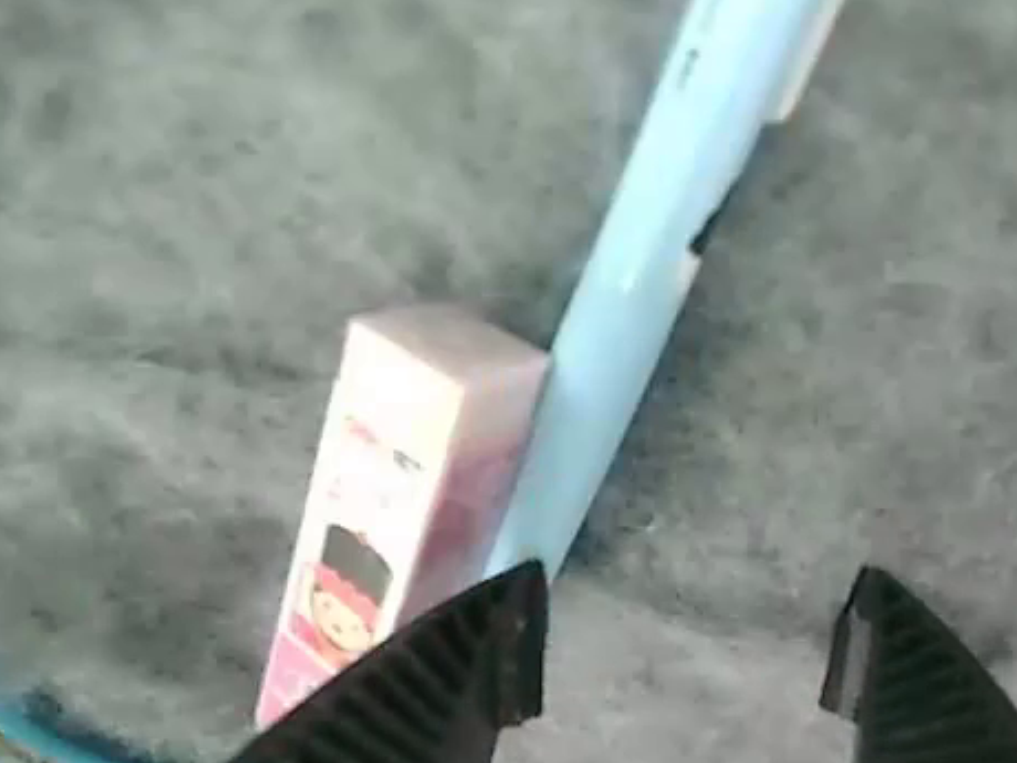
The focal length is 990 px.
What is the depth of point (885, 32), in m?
0.10
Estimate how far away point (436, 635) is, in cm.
11.2
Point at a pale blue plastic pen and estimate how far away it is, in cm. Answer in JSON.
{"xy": [666, 217], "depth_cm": 10.1}
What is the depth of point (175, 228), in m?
0.11
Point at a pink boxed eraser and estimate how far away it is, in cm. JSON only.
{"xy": [401, 507], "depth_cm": 10.6}
